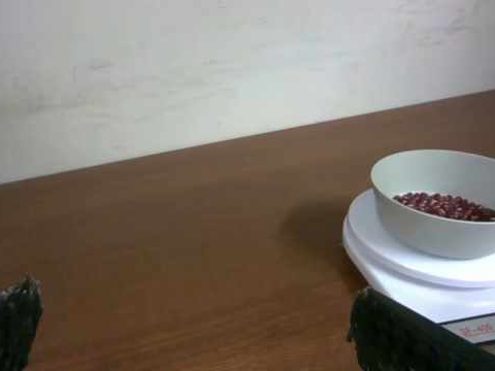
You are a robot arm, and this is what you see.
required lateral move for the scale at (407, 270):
right
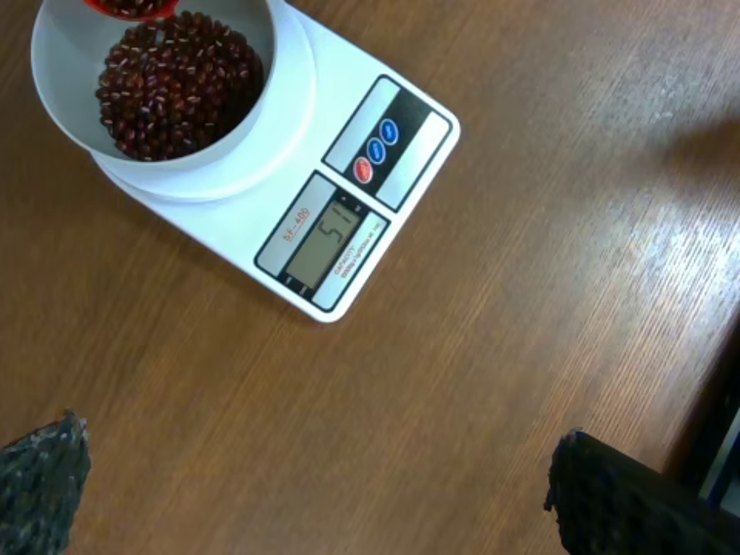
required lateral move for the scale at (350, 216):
right
